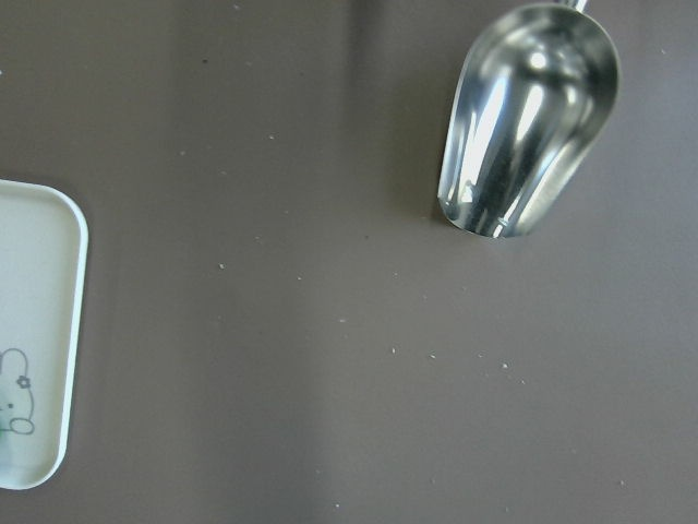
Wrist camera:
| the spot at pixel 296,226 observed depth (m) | 0.365 |
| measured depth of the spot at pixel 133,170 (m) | 0.365 |
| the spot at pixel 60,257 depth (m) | 0.367 |
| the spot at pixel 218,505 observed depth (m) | 0.379 |
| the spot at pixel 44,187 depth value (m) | 0.362 |
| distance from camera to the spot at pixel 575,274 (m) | 0.364 |
